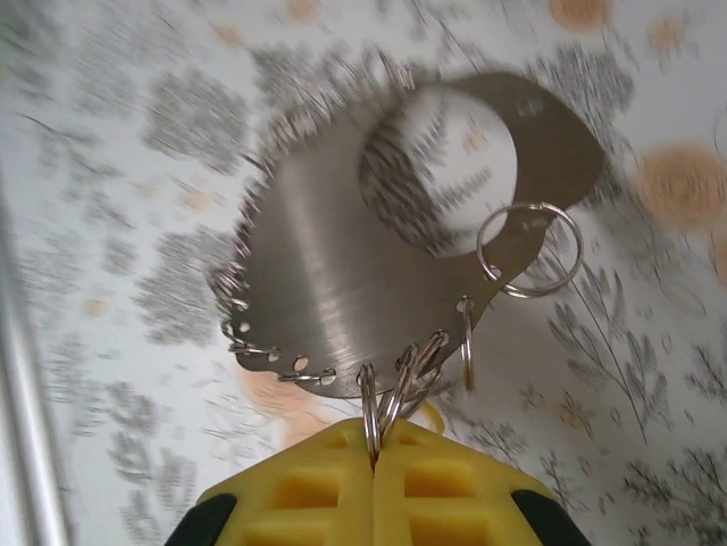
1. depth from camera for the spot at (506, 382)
The spot at (506, 382) has a depth from the camera of 18.4cm.
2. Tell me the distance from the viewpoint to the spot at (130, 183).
From the viewpoint of this photo, the spot at (130, 183) is 23.3cm away.
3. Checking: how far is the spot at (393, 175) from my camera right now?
The scene depth at the spot at (393, 175) is 21.3cm.
